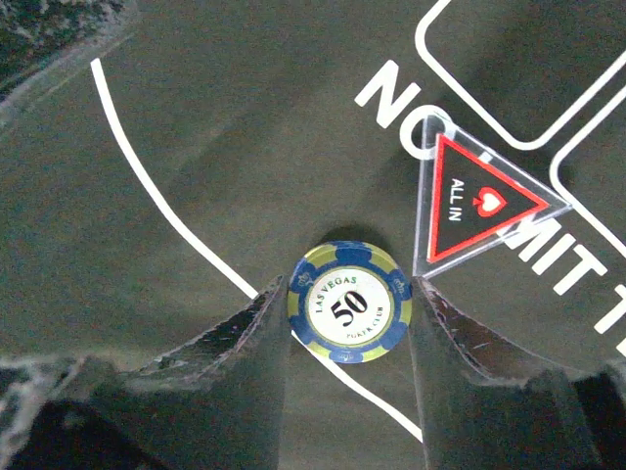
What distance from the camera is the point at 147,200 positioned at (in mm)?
195

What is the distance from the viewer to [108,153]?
194 mm

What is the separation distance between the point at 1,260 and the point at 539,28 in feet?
0.853

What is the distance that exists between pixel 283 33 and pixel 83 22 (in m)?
0.106

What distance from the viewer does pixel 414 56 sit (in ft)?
0.553

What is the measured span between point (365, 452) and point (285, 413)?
0.143 feet

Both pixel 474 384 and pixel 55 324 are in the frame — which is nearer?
pixel 474 384

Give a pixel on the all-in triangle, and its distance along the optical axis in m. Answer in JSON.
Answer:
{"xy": [476, 201], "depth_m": 0.166}

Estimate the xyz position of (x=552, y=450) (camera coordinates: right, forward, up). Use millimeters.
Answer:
(27, 45, -25)

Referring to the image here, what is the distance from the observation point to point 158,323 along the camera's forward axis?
0.205 metres

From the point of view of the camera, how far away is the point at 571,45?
0.159m

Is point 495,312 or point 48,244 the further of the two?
point 48,244

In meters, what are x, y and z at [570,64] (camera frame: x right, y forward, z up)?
(0.104, 0.160, 0.069)

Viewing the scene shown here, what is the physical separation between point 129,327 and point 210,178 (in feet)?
0.271

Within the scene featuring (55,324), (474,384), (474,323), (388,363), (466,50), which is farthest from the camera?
(55,324)

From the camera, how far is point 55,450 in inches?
1.54

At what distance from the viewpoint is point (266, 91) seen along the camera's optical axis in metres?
0.180

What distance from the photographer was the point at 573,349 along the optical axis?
18.0 cm
